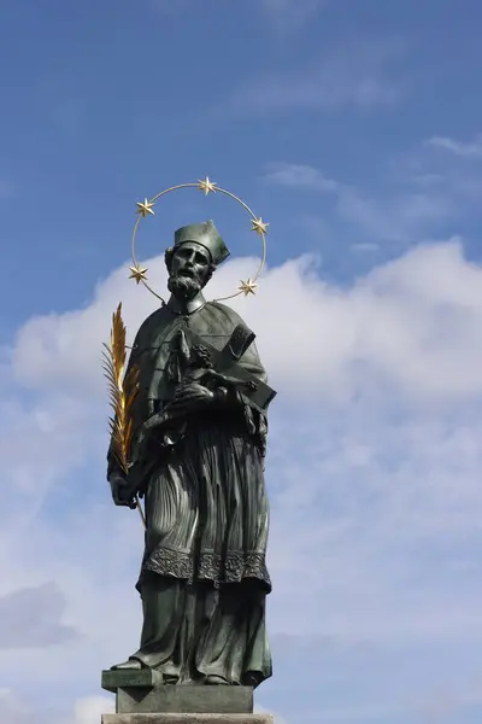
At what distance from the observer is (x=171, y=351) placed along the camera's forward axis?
13375mm

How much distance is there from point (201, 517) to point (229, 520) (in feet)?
0.85

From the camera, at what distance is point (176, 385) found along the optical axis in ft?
43.4

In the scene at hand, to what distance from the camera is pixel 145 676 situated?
1198 centimetres

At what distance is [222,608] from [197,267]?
10.9ft

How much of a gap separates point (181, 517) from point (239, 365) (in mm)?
1537

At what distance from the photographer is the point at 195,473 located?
12992 millimetres

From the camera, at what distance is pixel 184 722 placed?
1171 centimetres

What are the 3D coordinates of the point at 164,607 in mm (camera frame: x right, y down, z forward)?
(-684, 2192, 12438)

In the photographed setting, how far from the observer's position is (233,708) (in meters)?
12.0

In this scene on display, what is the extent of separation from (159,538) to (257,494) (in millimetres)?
1038

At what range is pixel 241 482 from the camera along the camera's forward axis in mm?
12969

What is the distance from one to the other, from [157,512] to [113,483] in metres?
0.73

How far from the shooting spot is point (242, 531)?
502 inches

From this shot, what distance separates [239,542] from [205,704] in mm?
1501

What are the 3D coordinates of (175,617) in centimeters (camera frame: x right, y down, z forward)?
(-59, 228, 1243)

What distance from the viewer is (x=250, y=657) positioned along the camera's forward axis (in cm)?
1248

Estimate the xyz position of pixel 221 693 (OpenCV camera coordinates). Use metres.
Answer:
(-0.17, 2.86, 12.05)
